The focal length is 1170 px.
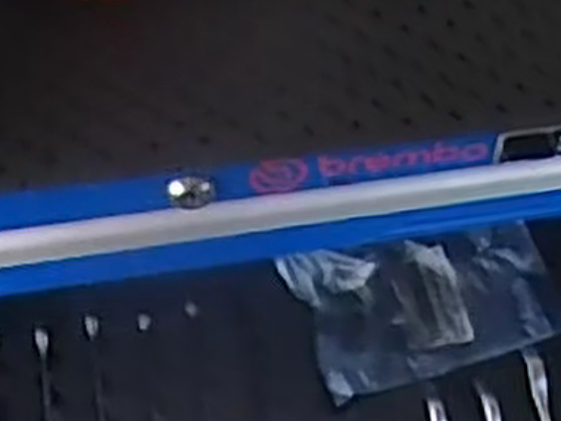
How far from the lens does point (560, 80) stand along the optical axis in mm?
534

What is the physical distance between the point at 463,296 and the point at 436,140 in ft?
0.44

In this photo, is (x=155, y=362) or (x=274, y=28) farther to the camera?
(x=155, y=362)

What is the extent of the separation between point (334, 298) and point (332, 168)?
126 millimetres

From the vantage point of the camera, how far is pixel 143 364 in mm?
633

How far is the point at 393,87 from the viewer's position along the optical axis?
53.4 cm

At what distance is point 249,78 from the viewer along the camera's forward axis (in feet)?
1.76

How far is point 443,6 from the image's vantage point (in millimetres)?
565

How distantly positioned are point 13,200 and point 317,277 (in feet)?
0.63

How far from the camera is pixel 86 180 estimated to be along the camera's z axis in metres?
0.52

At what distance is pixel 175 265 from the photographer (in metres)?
0.67

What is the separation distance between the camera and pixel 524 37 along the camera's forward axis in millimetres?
551

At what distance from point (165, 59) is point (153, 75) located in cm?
1.2

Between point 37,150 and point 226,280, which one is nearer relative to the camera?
point 37,150

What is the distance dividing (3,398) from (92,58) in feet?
0.63

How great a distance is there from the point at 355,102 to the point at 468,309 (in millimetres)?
159

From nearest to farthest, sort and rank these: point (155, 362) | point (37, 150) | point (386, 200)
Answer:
point (37, 150) → point (386, 200) → point (155, 362)

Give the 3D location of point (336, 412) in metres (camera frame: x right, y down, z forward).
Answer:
(0.029, 0.105, 0.602)

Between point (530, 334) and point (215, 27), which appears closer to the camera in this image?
point (215, 27)

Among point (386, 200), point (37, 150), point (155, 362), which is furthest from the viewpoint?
point (155, 362)

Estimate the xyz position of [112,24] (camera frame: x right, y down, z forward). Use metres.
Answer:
(-0.078, -0.087, 0.554)

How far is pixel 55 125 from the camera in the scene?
51.8 cm

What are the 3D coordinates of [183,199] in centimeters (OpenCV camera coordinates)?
(-4.3, -0.5, 52.7)
